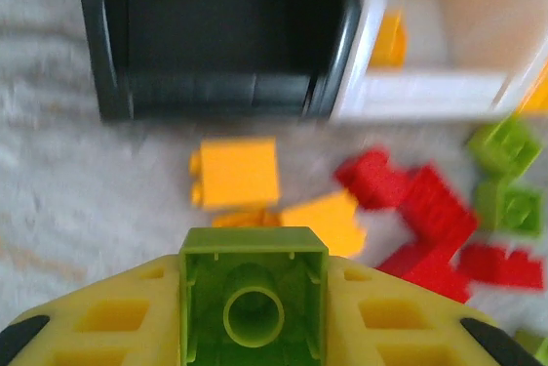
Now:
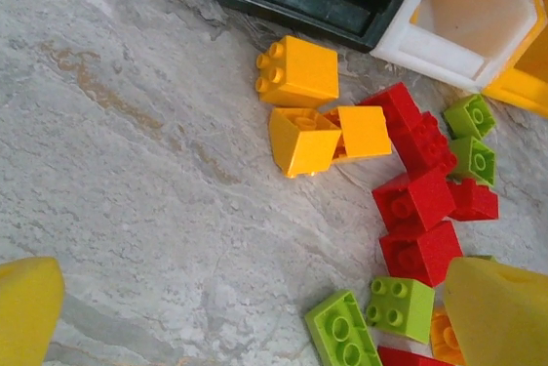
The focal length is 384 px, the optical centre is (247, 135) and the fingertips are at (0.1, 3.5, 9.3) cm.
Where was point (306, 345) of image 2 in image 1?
out of view
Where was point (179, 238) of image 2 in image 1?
out of view
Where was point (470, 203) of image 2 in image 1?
[498, 279]
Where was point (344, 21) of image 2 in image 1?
[281, 96]
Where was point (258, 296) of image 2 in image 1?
out of view
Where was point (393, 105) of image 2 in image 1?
[364, 182]
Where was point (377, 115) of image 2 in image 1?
[335, 208]
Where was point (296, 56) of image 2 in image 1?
[213, 168]
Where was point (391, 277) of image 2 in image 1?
out of view
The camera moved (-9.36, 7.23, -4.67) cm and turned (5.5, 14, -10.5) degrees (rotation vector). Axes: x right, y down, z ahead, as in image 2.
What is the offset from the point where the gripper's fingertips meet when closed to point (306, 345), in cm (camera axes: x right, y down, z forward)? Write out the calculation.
Same point in image 1: out of view, so can't triangulate
Estimated depth: about 21.7 cm
Right of the camera = (x - centre x) * depth / focal length = (306 - 247) * 21.7 / 384 = 3.3 cm
Down from the camera = (y - centre y) * depth / focal length = (345 - 135) * 21.7 / 384 = 11.9 cm
Offset = (right, down, depth) - fingertips = (3.3, 11.9, 21.7) - (0.1, 3.5, 9.3) = (3.2, 8.4, 12.4) cm
If I closed now, would that point be between the fingertips? no
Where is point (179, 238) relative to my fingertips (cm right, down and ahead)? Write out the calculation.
Same point in image 1: out of view, so can't triangulate
Estimated depth: about 19.8 cm
Right of the camera = (x - centre x) * depth / focal length = (179 - 247) * 19.8 / 384 = -3.5 cm
Down from the camera = (y - centre y) * depth / focal length = (238 - 135) * 19.8 / 384 = 5.3 cm
Offset = (right, down, depth) - fingertips = (-3.5, 5.3, 19.8) - (0.1, 3.5, 9.3) = (-3.6, 1.8, 10.5) cm
If I closed now, would that point be between the fingertips? no
